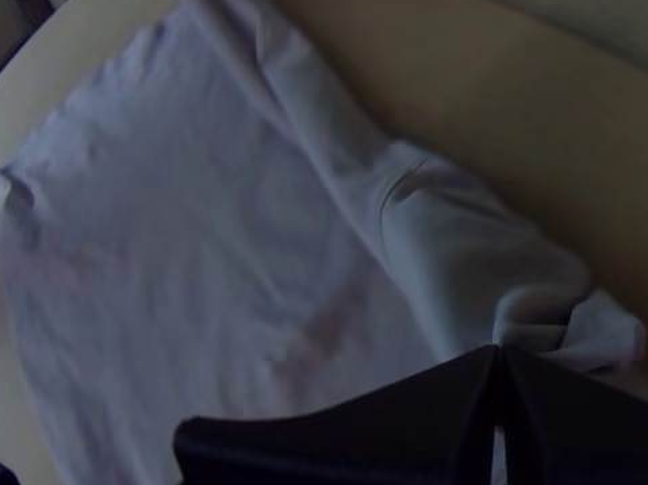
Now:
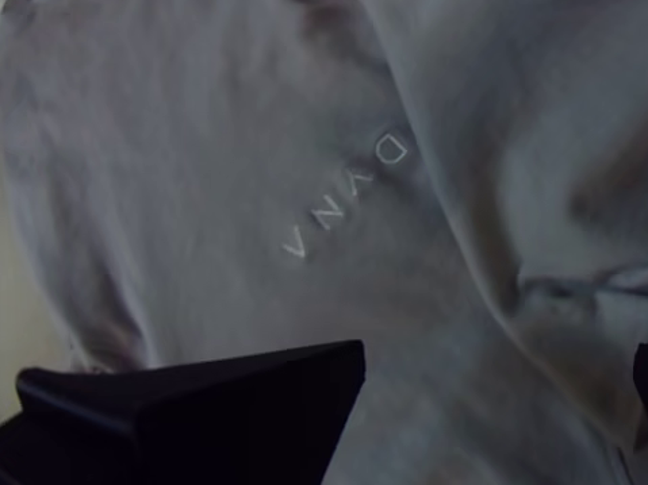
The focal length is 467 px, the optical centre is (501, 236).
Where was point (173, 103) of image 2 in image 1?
[180, 394]
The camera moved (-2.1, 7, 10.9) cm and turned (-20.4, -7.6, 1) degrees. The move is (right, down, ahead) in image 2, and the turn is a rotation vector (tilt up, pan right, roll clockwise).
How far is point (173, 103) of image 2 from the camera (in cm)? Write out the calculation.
Same point in image 1: (180, 394)
Lens distortion: too large to triangulate
Estimated depth ≈ 16.0 cm
